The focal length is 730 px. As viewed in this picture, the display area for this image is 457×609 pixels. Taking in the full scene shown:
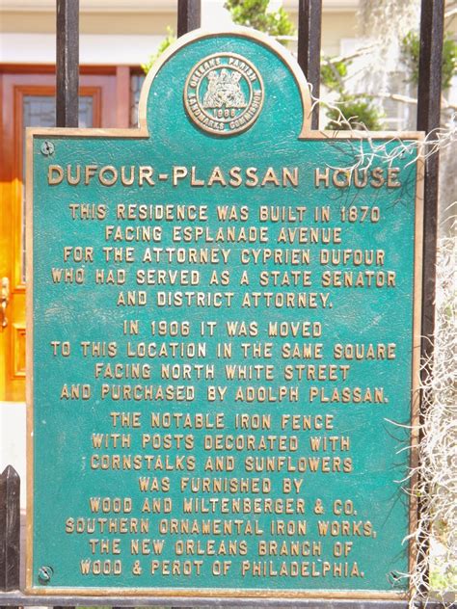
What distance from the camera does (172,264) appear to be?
7.64 ft

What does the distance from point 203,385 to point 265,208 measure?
60 centimetres

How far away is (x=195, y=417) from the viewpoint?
2.35 metres

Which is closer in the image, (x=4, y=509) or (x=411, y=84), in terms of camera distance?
(x=4, y=509)

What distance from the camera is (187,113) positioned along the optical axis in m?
2.30

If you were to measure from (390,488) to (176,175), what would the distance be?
122cm

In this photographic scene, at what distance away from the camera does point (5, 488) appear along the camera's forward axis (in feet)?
7.85

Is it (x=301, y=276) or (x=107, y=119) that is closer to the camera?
(x=301, y=276)

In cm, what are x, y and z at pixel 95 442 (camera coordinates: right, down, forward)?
(-43, 45, 235)

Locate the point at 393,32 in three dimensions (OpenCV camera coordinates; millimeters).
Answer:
(1043, -1717, 4574)

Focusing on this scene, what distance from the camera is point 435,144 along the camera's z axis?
234cm

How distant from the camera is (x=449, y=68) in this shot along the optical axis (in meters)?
4.38

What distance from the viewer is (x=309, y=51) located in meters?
2.43

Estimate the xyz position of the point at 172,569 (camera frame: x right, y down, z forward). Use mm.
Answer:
(-185, 866, 2373)

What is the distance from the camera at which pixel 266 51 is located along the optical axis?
229 cm

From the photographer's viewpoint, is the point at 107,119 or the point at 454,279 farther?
the point at 107,119

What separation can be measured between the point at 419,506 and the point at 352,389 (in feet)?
1.48

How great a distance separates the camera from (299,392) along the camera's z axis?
2342 mm

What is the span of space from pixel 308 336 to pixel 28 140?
1.10 meters

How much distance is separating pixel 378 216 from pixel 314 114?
43 cm

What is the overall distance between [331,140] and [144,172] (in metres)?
0.61
